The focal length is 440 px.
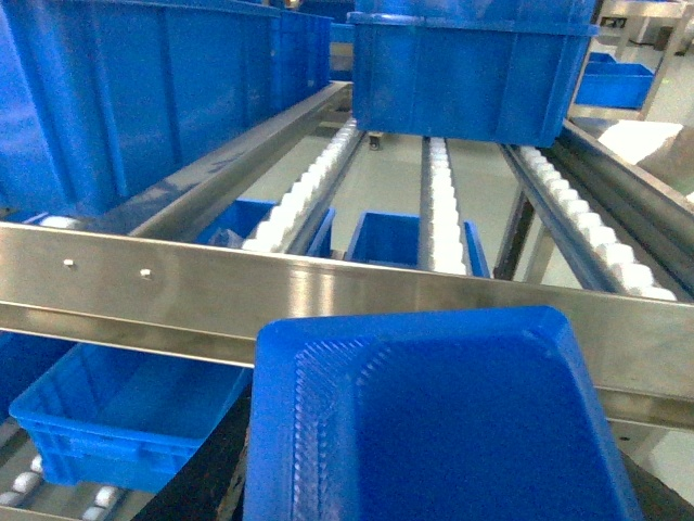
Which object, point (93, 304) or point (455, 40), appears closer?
point (93, 304)

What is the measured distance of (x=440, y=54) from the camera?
0.639m

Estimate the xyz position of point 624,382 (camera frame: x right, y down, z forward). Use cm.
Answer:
(17.4, 7.2, 28.3)

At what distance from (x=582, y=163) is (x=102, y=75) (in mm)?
605

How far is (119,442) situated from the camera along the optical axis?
0.612 meters

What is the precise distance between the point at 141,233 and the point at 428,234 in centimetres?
23.6

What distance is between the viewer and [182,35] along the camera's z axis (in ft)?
1.398

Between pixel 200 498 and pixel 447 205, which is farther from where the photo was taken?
pixel 447 205

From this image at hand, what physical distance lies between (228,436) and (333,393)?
0.076 feet

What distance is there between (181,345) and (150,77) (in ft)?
0.795

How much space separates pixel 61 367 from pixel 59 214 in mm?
466

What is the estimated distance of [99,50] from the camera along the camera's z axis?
1.048 ft

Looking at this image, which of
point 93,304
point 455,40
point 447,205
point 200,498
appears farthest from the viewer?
point 455,40

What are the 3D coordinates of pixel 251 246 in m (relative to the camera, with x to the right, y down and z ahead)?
(-0.083, -0.019, 0.345)

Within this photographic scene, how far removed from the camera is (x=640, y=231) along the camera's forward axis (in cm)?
47.9

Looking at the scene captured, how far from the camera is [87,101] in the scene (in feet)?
1.061

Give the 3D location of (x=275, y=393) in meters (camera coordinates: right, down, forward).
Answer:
(-0.013, 0.020, 0.070)

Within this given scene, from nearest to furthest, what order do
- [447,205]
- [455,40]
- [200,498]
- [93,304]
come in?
[200,498] → [93,304] → [447,205] → [455,40]

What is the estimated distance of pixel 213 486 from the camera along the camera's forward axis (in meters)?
0.066

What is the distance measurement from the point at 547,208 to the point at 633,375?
0.292 m

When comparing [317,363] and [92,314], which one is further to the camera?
[92,314]

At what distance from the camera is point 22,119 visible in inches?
12.51

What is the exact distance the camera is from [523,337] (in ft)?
0.224
